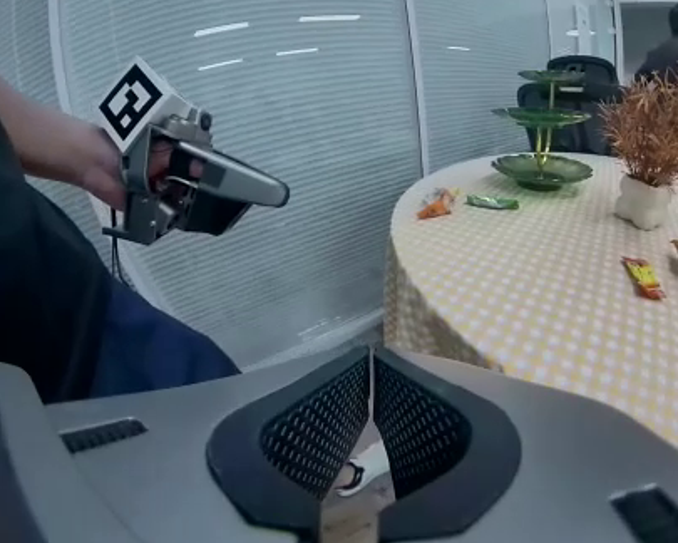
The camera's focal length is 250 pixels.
Question: How far away does the point at 504,233 sit from the point where this was shot? A rough figure will do.
Answer: ~14 inches

Question: What's the distance to the point at 549,163 from the camera position? A rough figure will do.
Answer: ~20 inches

Question: From this vantage point, how far off is the point at 275,218? A rough figure will do.
Answer: ~32 inches

Question: What's the depth to the point at 536,123? A rough figure will do.
Answer: ~13 inches

Question: what depth is the point at 213,74 at
A rough figure will do.
Answer: ~21 inches

Question: How far does the point at 477,205 lie from the point of view of this shot? A rough figure will do.
Answer: ~18 inches

Question: Tell me the distance from the viewpoint to the point at 230,4. A rough figure will do.
Answer: ~17 inches

